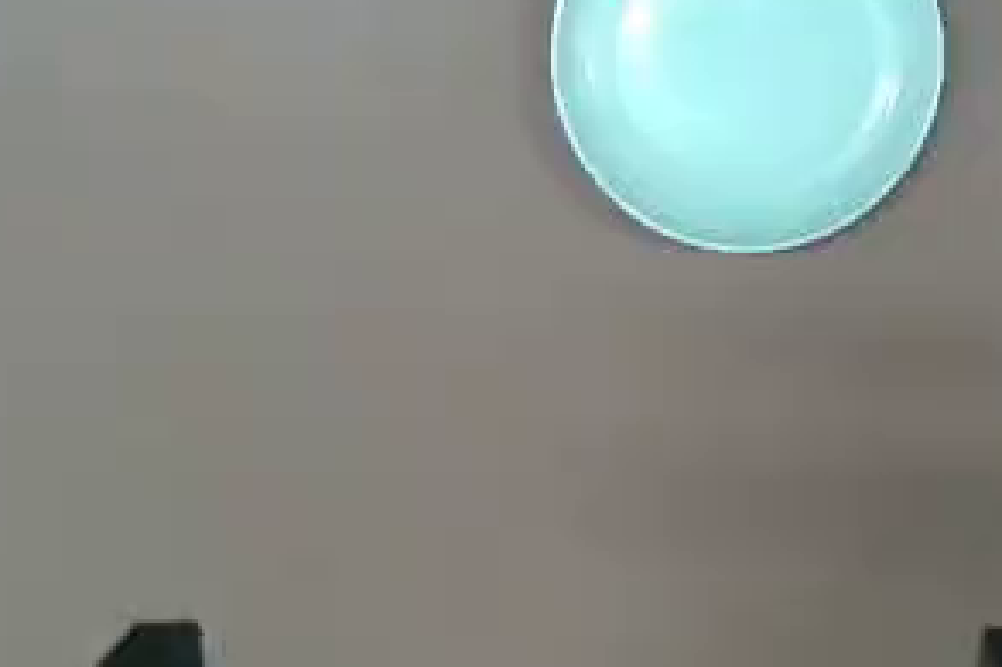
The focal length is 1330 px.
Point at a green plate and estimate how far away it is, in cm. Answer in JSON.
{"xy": [750, 25], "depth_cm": 68.2}
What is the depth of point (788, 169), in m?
0.689
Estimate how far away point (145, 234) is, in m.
0.694
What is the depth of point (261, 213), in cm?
69.5
